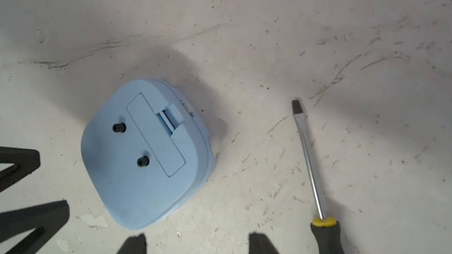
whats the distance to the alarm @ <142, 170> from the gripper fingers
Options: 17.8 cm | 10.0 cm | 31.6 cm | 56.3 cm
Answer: 10.0 cm
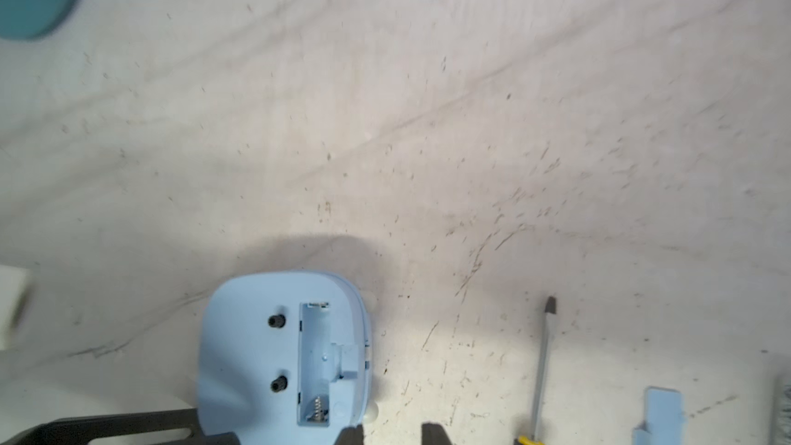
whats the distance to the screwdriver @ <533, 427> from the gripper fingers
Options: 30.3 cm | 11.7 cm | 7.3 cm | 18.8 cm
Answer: 11.7 cm
